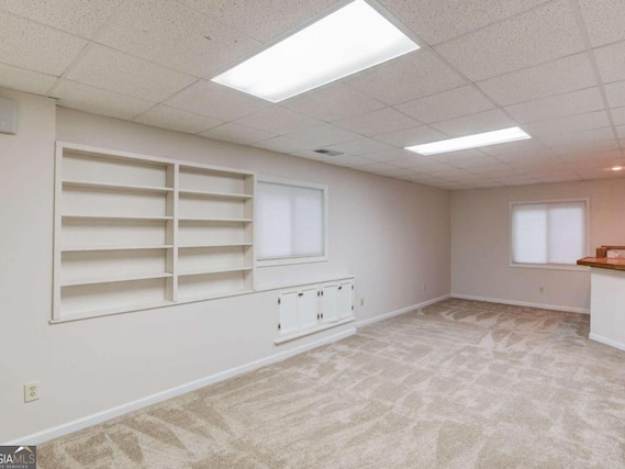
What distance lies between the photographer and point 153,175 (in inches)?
127

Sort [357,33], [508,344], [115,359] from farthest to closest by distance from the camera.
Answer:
[508,344] → [115,359] → [357,33]

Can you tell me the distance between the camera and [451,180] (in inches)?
249

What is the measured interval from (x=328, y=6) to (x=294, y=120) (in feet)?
4.93

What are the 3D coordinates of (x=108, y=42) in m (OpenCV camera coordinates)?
(-1.03, -0.97, 1.79)

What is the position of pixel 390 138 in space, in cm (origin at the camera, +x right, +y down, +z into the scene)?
(80, -98, 357)

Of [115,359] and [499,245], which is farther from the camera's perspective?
[499,245]

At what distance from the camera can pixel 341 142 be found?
3.71 m

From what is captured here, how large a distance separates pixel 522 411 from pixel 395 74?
9.08 feet

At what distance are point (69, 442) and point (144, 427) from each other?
0.47 meters

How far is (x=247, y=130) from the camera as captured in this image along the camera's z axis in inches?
130

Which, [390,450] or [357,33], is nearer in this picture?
[357,33]

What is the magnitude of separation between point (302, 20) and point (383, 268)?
4715 millimetres

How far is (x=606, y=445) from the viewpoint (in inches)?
92.3

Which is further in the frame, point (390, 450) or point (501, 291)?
point (501, 291)

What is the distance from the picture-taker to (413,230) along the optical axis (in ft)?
21.7

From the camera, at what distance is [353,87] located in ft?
7.59

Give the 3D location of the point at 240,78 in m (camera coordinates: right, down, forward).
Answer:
(-0.48, -1.04, 2.34)

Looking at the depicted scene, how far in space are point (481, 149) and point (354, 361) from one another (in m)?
2.86

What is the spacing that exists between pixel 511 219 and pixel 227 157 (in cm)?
591

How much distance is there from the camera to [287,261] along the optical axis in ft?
14.4

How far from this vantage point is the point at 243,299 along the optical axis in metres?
3.72

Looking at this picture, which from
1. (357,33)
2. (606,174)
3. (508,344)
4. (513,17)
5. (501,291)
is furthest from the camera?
(501,291)
